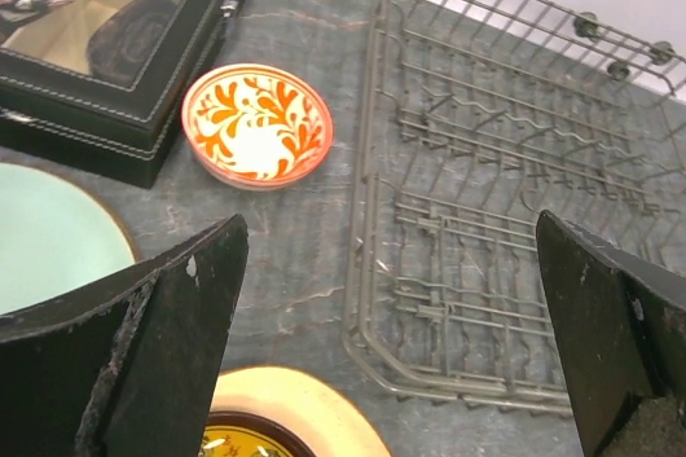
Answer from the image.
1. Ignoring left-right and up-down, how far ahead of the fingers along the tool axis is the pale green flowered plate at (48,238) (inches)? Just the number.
3.7
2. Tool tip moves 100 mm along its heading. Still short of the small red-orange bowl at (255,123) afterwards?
yep
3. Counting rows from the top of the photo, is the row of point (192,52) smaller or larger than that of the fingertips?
smaller
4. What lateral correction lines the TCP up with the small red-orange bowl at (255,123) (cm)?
left 12.1
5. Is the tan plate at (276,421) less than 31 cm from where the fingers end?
yep
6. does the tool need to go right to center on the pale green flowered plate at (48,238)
nope
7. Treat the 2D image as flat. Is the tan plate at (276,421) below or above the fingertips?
below
